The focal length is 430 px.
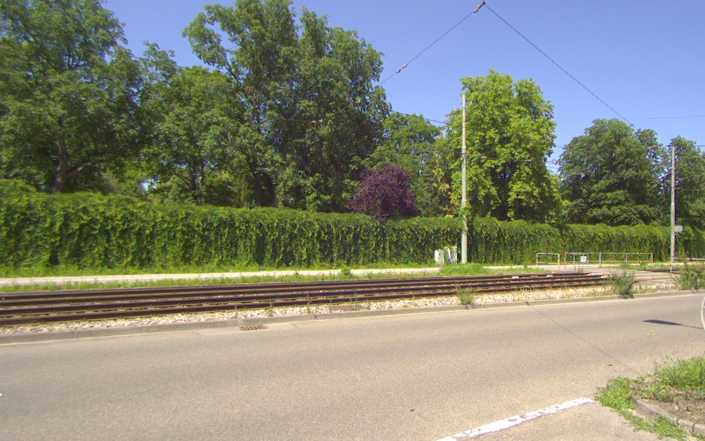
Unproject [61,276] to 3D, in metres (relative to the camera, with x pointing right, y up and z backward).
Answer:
(-10.25, -1.91, -15.92)

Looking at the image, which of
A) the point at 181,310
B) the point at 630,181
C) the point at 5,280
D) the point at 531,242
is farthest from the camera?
the point at 630,181

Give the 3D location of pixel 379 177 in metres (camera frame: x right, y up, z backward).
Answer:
(1.55, 2.37, -24.72)

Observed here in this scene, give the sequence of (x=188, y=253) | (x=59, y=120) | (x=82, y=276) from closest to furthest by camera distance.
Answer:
(x=82, y=276) → (x=188, y=253) → (x=59, y=120)

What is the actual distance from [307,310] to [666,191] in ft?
151

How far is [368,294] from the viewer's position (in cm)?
1177

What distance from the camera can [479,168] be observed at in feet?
107

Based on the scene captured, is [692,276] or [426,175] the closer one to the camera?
[692,276]

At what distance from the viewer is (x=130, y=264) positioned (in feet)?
60.5

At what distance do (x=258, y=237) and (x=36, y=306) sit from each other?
462 inches

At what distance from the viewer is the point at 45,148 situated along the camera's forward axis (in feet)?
85.8

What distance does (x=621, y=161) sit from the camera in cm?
4267

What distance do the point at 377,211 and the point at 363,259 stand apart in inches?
113

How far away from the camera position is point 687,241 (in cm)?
4053

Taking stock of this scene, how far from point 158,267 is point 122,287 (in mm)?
5637

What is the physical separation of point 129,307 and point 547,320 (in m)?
8.49

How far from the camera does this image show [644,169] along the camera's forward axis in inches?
1637

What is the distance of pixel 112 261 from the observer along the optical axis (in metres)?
18.2

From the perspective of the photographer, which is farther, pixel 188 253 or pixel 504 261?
pixel 504 261

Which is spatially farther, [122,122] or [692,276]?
[122,122]

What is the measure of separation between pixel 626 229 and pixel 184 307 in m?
38.0

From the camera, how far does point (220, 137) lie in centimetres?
2748

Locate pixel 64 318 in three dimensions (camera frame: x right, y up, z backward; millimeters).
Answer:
(-5517, -1814, -8601)
